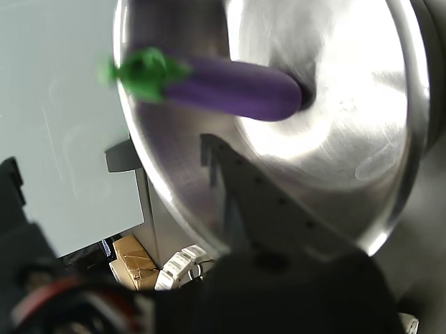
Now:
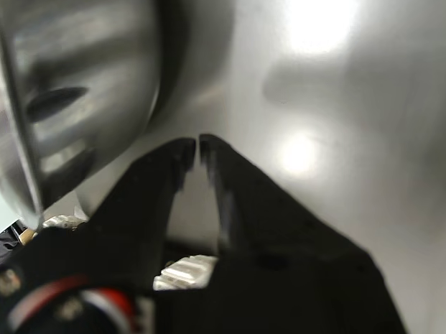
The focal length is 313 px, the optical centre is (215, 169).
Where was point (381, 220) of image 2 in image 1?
out of view
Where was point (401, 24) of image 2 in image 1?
out of view
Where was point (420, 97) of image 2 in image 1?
out of view
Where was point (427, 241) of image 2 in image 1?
out of view
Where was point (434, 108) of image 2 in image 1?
out of view
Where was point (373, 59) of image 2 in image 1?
out of view
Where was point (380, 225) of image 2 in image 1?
out of view
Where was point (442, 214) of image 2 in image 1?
out of view
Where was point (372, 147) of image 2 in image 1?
out of view
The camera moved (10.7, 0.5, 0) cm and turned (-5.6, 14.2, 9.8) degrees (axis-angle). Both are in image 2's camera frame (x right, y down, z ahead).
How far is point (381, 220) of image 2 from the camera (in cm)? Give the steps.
Match in image 1: out of view, so can't triangulate
Estimated depth ≈ 14.1 cm
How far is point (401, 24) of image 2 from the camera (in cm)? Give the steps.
Match in image 1: out of view, so can't triangulate
Estimated depth ≈ 9.0 cm
